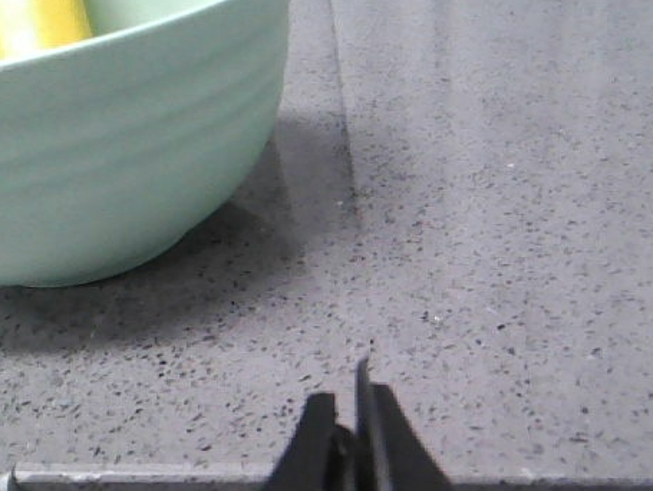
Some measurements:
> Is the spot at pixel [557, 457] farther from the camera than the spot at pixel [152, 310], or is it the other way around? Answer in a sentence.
The spot at pixel [152, 310] is the more distant one.
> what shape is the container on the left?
Rounded, with curved sides
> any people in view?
No, there are no people in view.
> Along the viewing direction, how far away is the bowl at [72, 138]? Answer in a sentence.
The depth is 18.6 cm.
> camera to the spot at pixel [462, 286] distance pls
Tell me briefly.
About 23.8 cm from the camera.
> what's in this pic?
A pale green bowl with something yellow in it sits on a speckled grey countertop, with dark gripper tips at the bottom edge.
